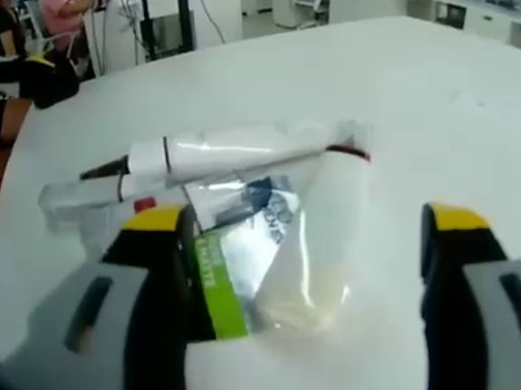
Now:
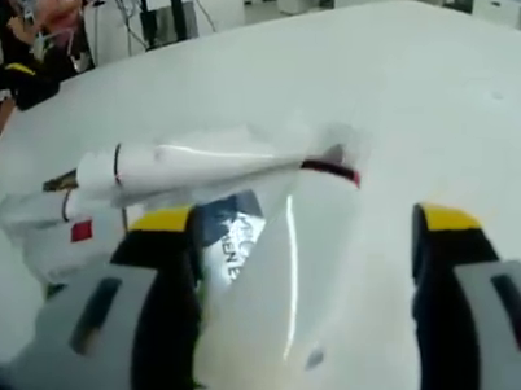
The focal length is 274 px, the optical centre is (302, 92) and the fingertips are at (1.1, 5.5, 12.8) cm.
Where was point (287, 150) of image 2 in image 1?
[309, 143]
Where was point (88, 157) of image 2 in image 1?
[137, 145]
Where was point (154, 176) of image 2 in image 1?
[202, 161]
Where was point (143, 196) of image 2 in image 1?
[190, 179]
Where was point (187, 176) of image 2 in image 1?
[229, 162]
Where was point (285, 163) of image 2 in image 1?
[310, 152]
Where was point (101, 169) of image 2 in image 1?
[153, 155]
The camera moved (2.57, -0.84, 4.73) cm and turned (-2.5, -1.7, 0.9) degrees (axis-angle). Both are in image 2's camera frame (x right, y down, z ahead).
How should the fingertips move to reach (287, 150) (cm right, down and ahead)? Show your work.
Match in image 1: (309, 143)
Lens distortion: small
Corrected for the turn = (309, 143) rotated by (2.5, 1.7, -0.9) degrees = (318, 131)
Parallax in x = 318 − 287 = 31 px
Pixels from centre = 318 − 302 = 16 px
Depth = (focal length × move right − pixels from centre × move ahead) ÷ parallax = (274 × 2.57 − 16 × 4.73) ÷ 31 = (704.18 − 75.68) ÷ 31 = 628.5 ÷ 31 = 20.3 cm
Right of the camera = (x − centre x) × depth ÷ focal length = (287 − 302) × 20.3 ÷ 274 = -1.1 cm
Down from the camera = (y − centre y) × depth ÷ focal length = (150 − 92) × 20.3 ÷ 274 = 4.3 cm
Offset = (right, down, depth) − fingertips = (-1.1, 4.3, 20.3) − (1.1, 5.5, 12.8) = (-2.2, -1.2, 7.5) cm
If I closed now, would that point be between the fingertips? no
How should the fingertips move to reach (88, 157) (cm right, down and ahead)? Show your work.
Match in image 1: (137, 145)
Lens distortion: too large to triangulate
Estimated depth ≈ 15.0 cm
Right of the camera ≈ -15.5 cm
Down from the camera ≈ 4.7 cm
Offset = (right, down, depth) − fingertips = (-15.5, 4.7, 15.0) − (1.1, 5.5, 12.8) = (-16.6, -0.8, 2.2) cm
If I closed now, would that point be between the fingertips? no
